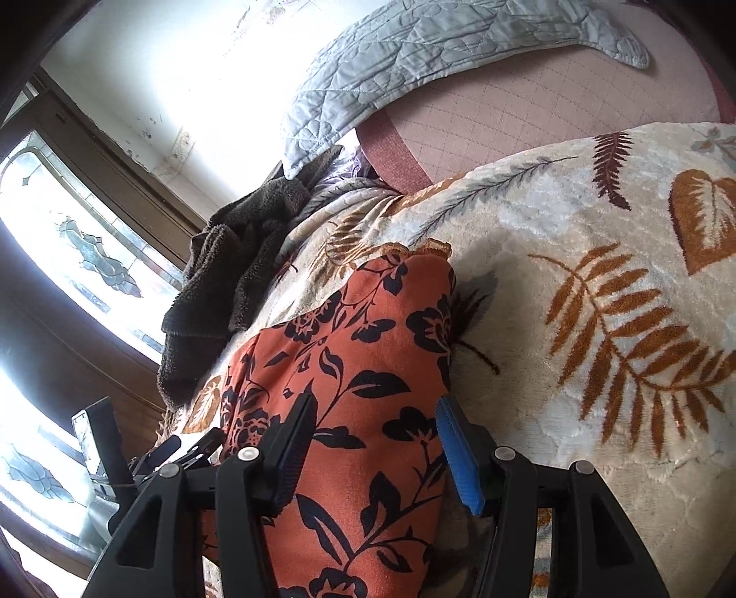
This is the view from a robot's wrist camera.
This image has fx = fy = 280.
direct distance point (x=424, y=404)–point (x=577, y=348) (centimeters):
11
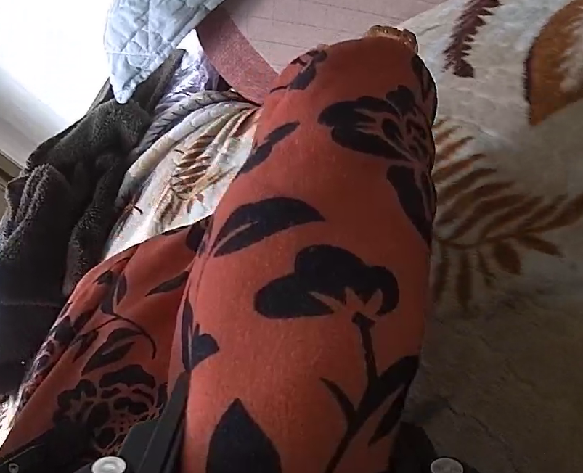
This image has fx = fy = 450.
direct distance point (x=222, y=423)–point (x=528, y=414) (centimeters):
15
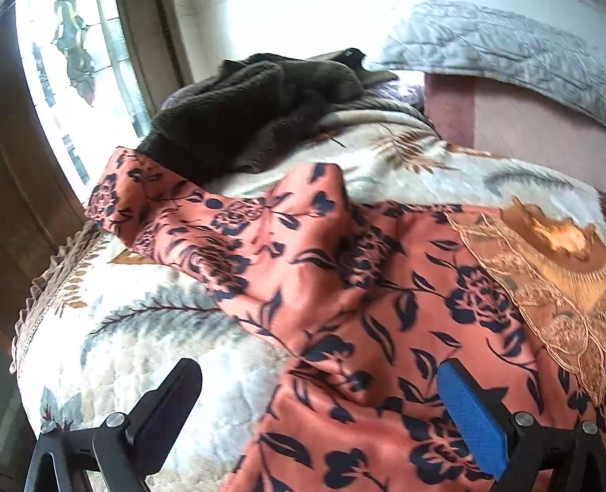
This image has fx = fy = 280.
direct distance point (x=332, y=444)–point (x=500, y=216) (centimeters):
28
